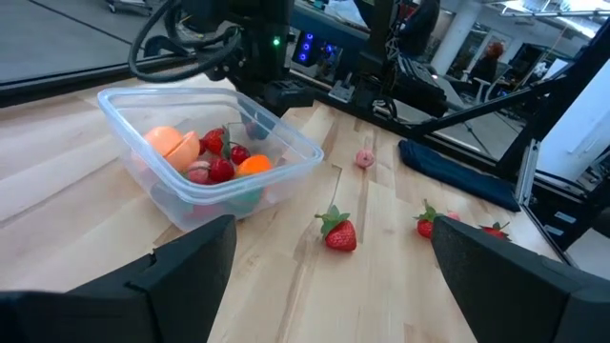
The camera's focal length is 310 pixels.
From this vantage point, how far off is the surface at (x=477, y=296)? 8.3 centimetres
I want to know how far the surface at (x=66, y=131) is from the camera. 33.4 centimetres
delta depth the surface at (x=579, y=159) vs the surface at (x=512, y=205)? 217.3 centimetres
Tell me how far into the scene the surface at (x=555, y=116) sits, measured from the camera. 61.8 centimetres
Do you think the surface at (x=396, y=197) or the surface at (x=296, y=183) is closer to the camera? the surface at (x=296, y=183)
